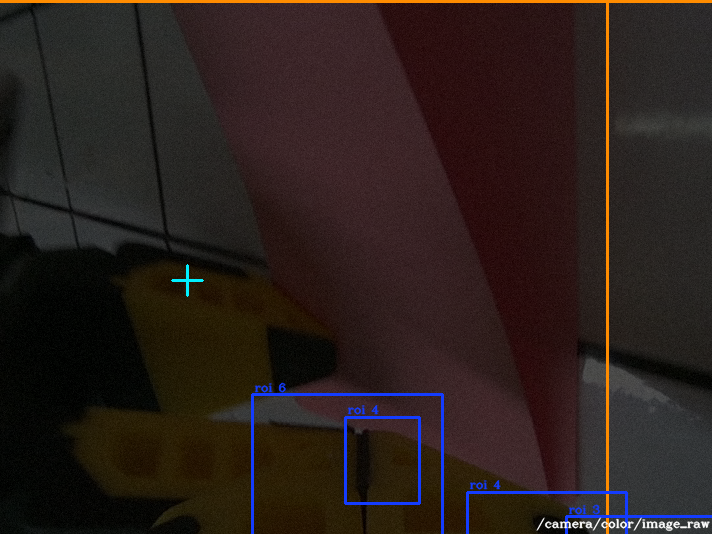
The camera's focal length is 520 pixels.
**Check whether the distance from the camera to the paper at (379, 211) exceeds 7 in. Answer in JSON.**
{"result": false}

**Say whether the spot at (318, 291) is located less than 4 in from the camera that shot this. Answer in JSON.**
{"result": false}

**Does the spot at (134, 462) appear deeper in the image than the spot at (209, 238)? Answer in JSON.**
{"result": false}

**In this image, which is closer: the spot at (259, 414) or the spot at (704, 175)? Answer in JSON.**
{"result": "spot at (704, 175)"}

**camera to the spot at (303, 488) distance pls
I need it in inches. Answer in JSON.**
{"result_in": 2.8}

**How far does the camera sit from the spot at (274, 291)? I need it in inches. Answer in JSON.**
{"result_in": 6.4}

